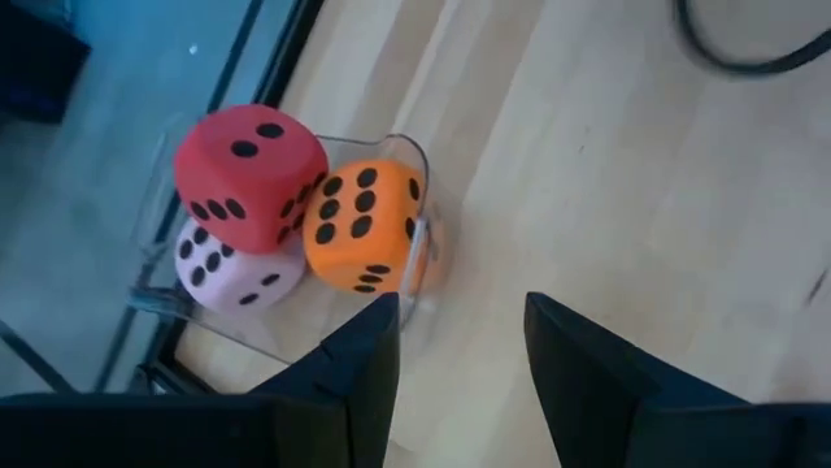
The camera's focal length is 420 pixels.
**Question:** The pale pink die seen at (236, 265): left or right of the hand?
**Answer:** left

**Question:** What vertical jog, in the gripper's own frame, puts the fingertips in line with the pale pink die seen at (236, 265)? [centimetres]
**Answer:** down 8.5 centimetres

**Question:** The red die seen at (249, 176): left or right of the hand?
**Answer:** left

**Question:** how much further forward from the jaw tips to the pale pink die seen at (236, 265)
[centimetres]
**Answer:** 22.3 centimetres

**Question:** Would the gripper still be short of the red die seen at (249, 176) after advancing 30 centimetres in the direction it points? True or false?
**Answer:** false

